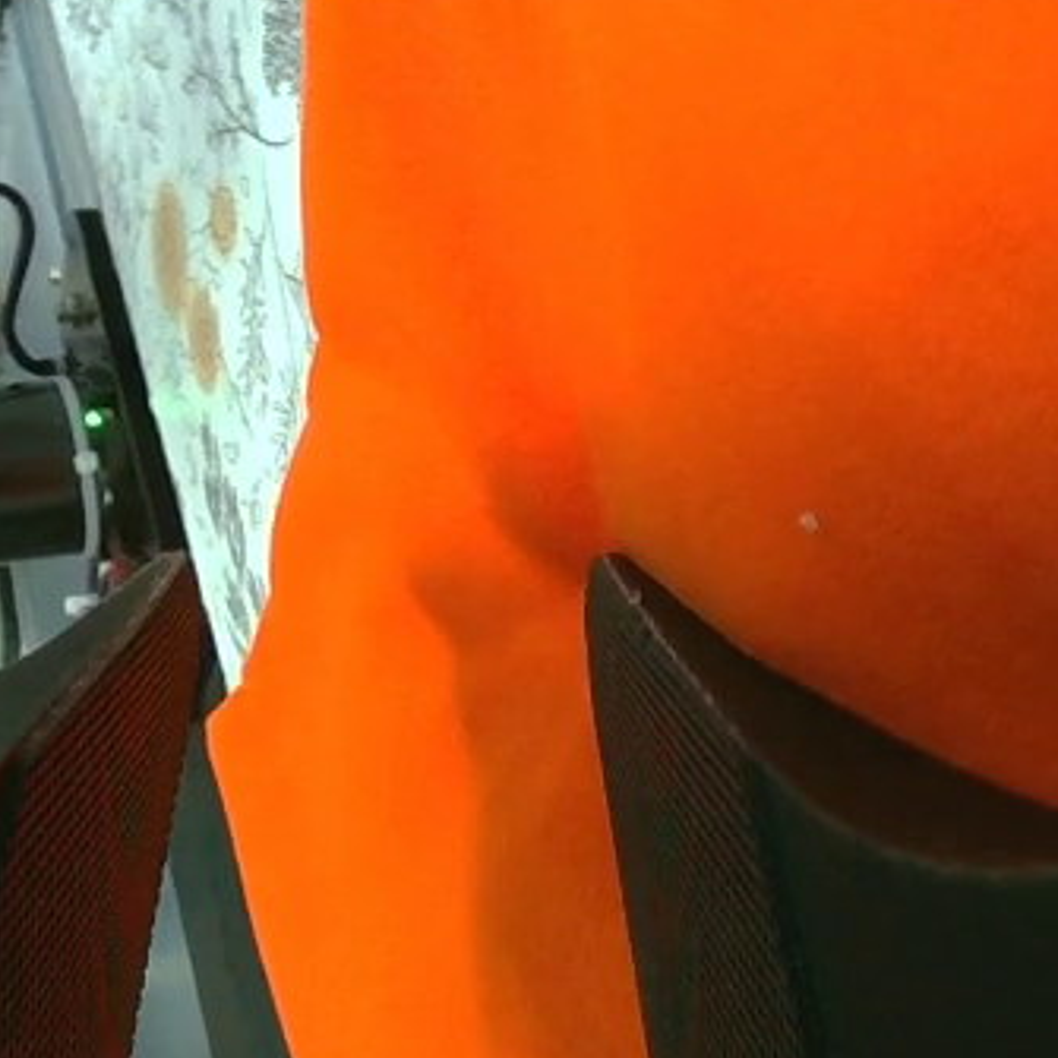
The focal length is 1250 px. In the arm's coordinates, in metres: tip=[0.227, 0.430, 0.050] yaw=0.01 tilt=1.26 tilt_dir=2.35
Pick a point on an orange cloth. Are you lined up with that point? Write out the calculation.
Orange cloth: at (860, 146)
Going straight down, the gripper lands at: (516, 566)
Offset right in the picture ≈ 0.058 m
Offset up in the picture ≈ 0.046 m
Picture right, in the arm's axes = (cos(yaw), sin(yaw)) = (cos(0.01), sin(0.01)) = (1.000, 0.010)
Picture up, in the arm's axes = (-sin(yaw), cos(yaw)) = (-0.010, 1.000)
Move = offset right × picture right + offset up × picture up = 0.058 × (1.000, 0.010) + 0.046 × (-0.010, 1.000) = (0.058, 0.047) m
Goal = tip + move = (0.227, 0.430) + (0.058, 0.047) = (0.285, 0.477) m
Length of the move = √(0.058² + 0.047²) = 0.075 m
Lined up (within 0.02 m)? 0.075 ≥ 0.02, so no
